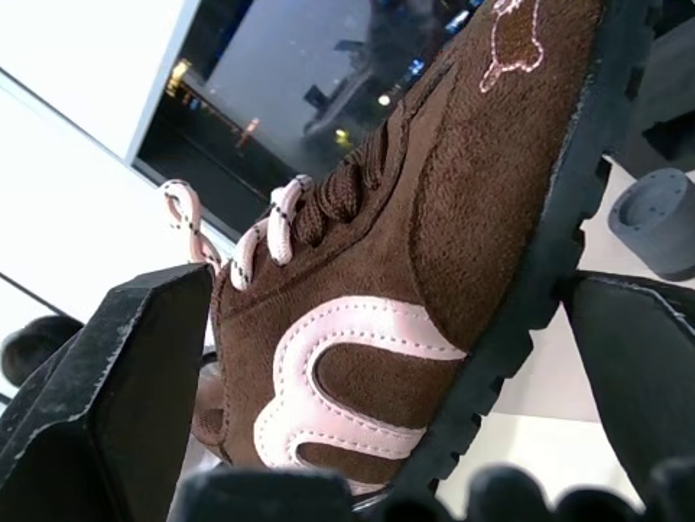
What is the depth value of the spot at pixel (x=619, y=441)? about 8.5 cm
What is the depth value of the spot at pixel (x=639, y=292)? about 7.9 cm
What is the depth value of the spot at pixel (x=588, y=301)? about 9.8 cm
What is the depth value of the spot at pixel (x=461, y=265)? about 10.4 cm
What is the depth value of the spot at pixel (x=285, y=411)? about 12.7 cm
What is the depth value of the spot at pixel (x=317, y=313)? about 12.2 cm
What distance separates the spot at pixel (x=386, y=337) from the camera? about 11.3 cm
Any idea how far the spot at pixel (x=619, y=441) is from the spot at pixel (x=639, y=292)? about 2.3 cm
